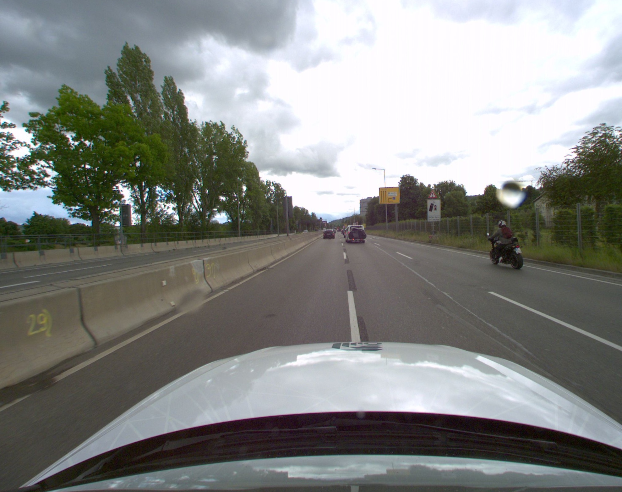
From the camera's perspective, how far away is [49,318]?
4161 mm

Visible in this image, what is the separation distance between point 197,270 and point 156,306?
180 centimetres

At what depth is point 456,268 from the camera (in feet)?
34.4

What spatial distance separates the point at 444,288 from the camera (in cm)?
722

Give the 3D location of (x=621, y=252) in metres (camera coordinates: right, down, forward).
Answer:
(9.45, 0.24, 8.08)

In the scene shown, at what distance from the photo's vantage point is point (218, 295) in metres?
7.72

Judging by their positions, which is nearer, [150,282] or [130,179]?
[150,282]

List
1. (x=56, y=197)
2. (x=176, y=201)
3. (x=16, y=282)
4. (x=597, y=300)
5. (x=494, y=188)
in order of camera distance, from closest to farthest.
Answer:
(x=597, y=300)
(x=16, y=282)
(x=56, y=197)
(x=176, y=201)
(x=494, y=188)

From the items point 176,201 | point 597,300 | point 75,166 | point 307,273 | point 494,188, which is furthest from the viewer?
point 494,188

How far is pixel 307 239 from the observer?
3232 cm

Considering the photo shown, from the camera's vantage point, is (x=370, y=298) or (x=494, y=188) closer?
(x=370, y=298)

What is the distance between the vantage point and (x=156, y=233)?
4281 centimetres

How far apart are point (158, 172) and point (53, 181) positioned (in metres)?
6.98

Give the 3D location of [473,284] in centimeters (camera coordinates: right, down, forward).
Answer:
(427, 99, 749)

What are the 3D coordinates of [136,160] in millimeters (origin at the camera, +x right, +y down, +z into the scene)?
(-15091, -7543, 28967)

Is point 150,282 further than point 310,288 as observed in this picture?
No

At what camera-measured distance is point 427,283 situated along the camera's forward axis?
7977mm

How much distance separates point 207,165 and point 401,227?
1266 inches

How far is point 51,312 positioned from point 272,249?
1121 centimetres

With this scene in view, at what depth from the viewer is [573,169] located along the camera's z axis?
3110cm

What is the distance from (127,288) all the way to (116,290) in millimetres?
207

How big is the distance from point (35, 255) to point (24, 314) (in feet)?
57.8

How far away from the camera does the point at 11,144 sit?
21339 mm
